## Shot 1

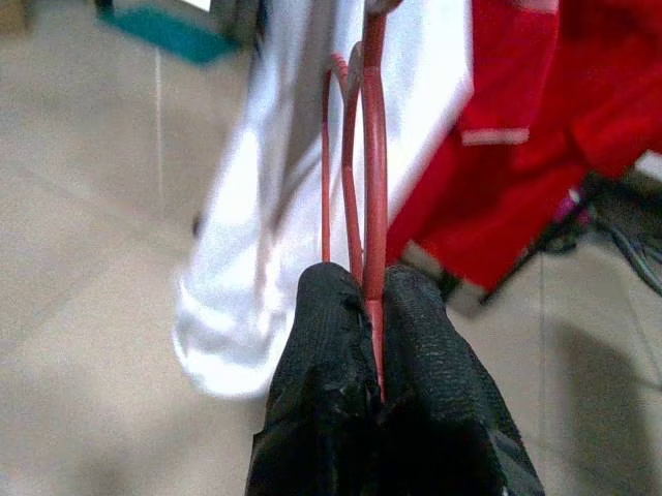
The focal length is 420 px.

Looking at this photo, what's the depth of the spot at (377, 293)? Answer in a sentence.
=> It's 8.3 cm away.
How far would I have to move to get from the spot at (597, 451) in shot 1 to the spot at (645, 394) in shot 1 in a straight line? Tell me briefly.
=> 26.7 cm or so.
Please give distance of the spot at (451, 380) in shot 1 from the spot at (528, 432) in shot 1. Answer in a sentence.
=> They're about 103.7 cm apart.
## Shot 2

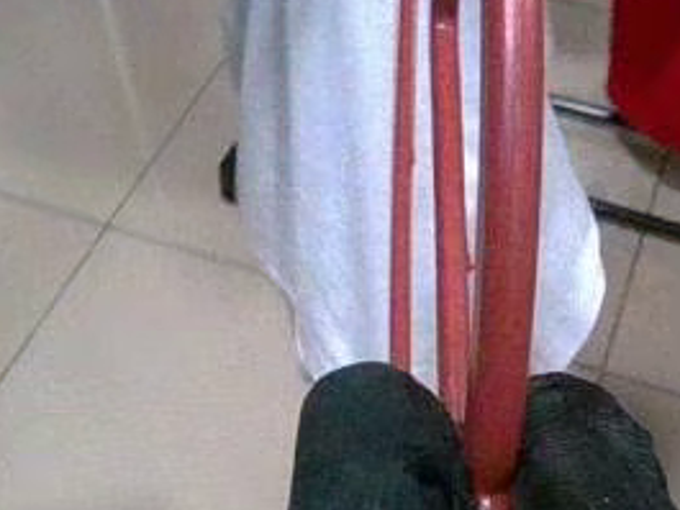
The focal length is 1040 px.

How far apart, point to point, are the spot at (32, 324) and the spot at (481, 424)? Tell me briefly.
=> Roughly 102.5 cm in a straight line.
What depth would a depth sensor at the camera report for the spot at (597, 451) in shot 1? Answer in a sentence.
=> It's 92.4 cm away.
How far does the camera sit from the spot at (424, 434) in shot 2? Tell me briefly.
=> 7.9 cm or so.
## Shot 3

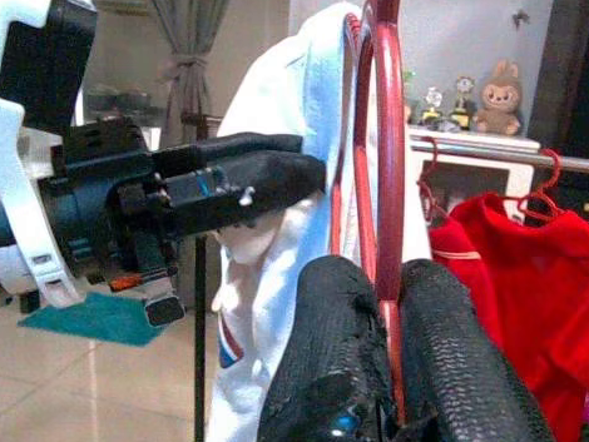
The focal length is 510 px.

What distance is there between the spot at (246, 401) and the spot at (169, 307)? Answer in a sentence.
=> It's about 13.7 cm.
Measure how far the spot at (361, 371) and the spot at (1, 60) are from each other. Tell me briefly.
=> Best guess: 14.4 cm.
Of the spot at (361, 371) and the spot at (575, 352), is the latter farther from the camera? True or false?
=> true
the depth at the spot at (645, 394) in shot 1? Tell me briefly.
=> 106.2 cm.
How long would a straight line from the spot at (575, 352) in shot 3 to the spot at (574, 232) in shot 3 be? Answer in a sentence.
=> They're about 17.5 cm apart.
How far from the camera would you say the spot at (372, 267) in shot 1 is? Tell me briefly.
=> 8.2 cm from the camera.
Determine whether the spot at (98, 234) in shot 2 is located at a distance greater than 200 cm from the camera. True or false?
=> false
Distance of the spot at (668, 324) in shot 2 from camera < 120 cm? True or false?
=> true
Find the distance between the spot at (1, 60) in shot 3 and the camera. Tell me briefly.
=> 15.2 cm or so.
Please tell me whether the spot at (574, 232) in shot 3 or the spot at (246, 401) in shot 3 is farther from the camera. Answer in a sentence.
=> I think the spot at (574, 232) in shot 3.
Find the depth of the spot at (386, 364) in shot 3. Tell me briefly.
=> Around 6.7 cm.
